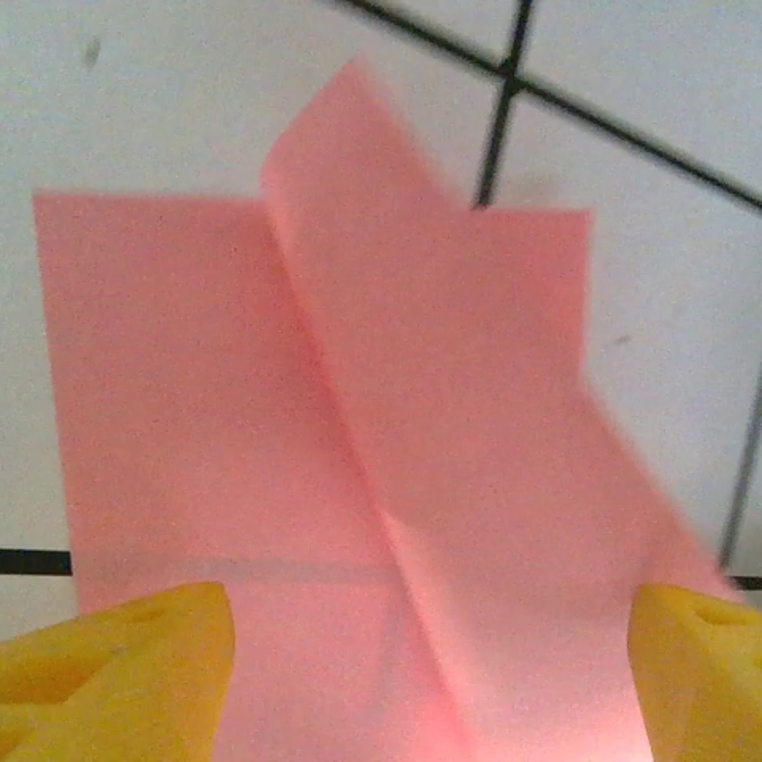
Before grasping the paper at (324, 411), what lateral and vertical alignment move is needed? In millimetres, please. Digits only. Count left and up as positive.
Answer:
(19, 18)
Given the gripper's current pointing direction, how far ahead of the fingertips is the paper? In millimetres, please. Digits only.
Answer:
30
